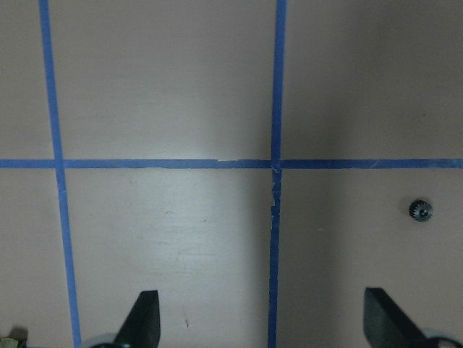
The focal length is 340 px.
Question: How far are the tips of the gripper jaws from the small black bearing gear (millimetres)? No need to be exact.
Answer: Measured at the fingertips, my distance to the small black bearing gear is 277mm.

